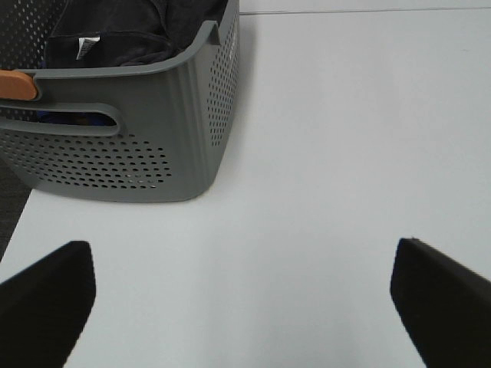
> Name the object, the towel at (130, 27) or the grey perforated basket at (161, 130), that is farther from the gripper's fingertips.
towel
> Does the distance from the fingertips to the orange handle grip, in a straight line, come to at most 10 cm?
No.
